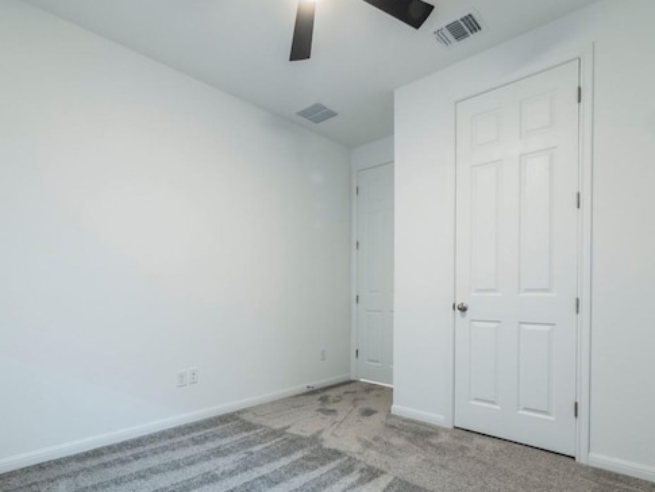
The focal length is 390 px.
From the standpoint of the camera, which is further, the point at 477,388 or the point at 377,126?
the point at 377,126

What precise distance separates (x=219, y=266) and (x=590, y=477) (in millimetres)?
2978

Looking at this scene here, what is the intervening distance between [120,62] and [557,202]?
3248 mm

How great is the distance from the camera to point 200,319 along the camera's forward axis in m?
3.27

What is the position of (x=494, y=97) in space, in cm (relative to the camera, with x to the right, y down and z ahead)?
(124, -110, 296)

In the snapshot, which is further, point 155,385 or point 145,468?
point 155,385

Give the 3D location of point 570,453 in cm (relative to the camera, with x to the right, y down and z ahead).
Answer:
(153, 131, 247)

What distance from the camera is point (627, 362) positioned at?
2.29 meters

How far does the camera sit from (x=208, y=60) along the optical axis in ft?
10.1

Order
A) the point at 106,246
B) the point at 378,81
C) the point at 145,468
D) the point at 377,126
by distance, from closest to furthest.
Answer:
the point at 145,468 → the point at 106,246 → the point at 378,81 → the point at 377,126

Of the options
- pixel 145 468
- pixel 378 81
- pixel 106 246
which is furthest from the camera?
pixel 378 81

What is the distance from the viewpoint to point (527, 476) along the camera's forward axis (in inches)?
88.5

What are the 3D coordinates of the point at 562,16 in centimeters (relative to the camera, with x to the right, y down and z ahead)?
(154, -150, 263)

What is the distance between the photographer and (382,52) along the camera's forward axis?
9.70 ft

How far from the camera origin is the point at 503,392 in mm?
2809

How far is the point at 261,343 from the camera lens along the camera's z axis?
3745 mm

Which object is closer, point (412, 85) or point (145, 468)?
point (145, 468)

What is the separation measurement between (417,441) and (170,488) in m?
1.65

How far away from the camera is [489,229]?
9.67ft

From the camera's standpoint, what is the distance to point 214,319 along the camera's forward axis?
11.1ft

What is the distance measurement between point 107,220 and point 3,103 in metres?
0.89

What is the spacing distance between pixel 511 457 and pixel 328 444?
1.19 metres

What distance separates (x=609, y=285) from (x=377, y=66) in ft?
7.38
